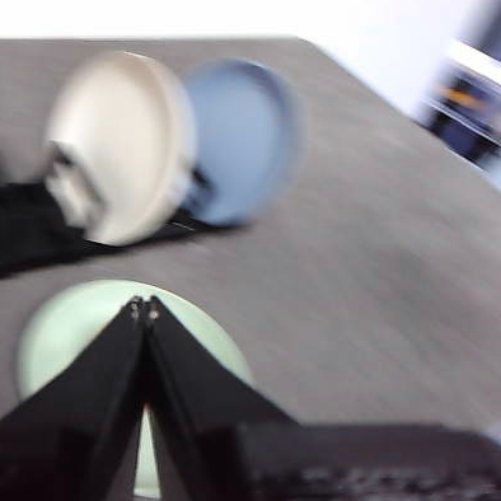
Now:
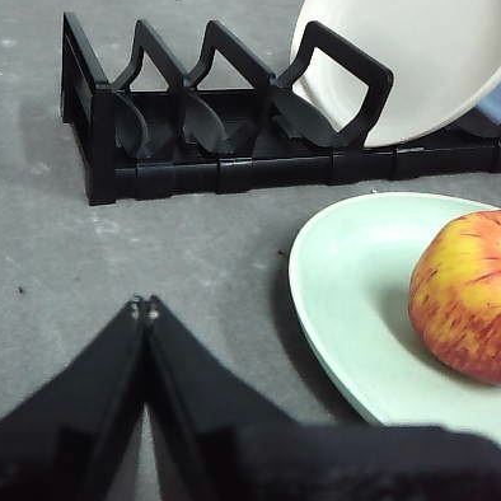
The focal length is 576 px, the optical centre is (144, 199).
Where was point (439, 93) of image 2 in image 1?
[134, 208]
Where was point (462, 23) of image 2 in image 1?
[149, 163]
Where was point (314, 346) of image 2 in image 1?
hidden
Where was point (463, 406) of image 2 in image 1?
hidden
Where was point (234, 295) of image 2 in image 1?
out of view
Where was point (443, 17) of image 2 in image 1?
[141, 153]
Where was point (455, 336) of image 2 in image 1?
hidden
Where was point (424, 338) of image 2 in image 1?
hidden
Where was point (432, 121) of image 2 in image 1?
[127, 231]
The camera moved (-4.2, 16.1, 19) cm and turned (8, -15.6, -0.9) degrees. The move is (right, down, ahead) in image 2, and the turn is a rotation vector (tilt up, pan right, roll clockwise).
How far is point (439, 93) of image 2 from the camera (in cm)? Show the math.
In image 1: (134, 208)
Lens distortion: small
Without the rotation = (134, 208) rotated by (-8, 15.6, 0.9) degrees = (294, 292)
Shift in y = 292 - 93 = 199 px
Pixels from centre = 292 - 199 = 93 px
Depth = (focal length × move down - pixels from centre × move ahead) / shift = (576 × 16.1 - 93 × 19) / 199 = (9273.6 - 1767) / 199 = 7506.6 / 199 = 37.7 cm
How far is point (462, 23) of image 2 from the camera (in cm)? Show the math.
In image 1: (149, 163)
Lens distortion: small
Without the rotation = (149, 163) rotated by (-8, 15.6, 0.9) degrees = (311, 246)
Shift in y = 246 - 23 = 223 px
Pixels from centre = 246 - 199 = 47 px
Depth = (focal length × move down - pixels from centre × move ahead) / shift = (576 × 16.1 - 47 × 19) / 223 = (9273.6 - 893) / 223 = 8380.6 / 223 = 37.6 cm
